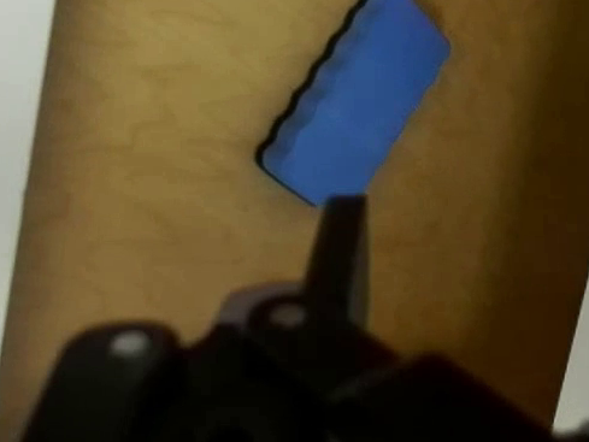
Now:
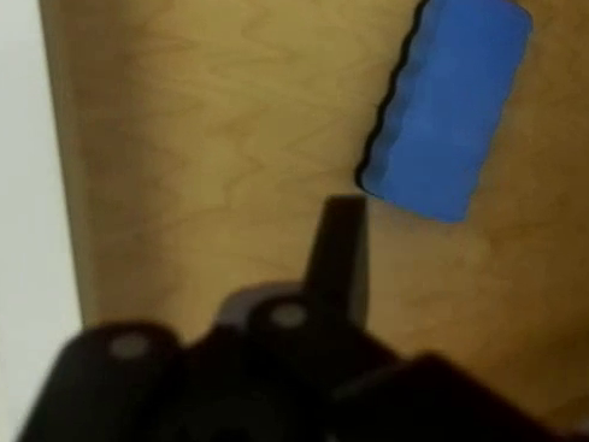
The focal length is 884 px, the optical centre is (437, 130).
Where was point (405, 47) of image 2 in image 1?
[331, 43]
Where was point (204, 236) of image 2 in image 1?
[101, 172]
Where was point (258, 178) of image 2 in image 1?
[167, 130]
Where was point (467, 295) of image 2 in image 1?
hidden
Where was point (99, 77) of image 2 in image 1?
out of view
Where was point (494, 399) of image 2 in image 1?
on the gripper
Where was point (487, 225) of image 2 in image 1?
hidden
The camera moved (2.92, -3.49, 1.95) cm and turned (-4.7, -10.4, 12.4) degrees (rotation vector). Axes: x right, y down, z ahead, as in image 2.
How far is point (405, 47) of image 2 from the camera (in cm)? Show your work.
In image 1: (331, 43)
Lens distortion: small
Corrected for the turn = (331, 43) rotated by (4.7, 10.4, -12.4) degrees = (466, -22)
Parallax in y = -22 − 47 = -69 px
Pixels from centre = -22 − 130 = -152 px
Depth = (focal length × move down − pixels from centre × move ahead) / parallax = (884 × (-3.49) − (-152) × 1.95) / (-69) = (-3085.16 − (-296.4)) / (-69) = -2788.76 / (-69) = 40.4 cm
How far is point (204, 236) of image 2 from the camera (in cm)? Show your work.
In image 1: (101, 172)
Lens distortion: small
Corrected for the turn = (101, 172) rotated by (4.7, 10.4, -12.4) degrees = (282, 150)
Parallax in y = 150 − 236 = -86 px
Pixels from centre = 150 − 130 = 20 px
Depth = (focal length × move down − pixels from centre × move ahead) / parallax = (884 × (-3.49) − 20 × 1.95) / (-86) = (-3085.16 − 39) / (-86) = -3124.16 / (-86) = 36.3 cm
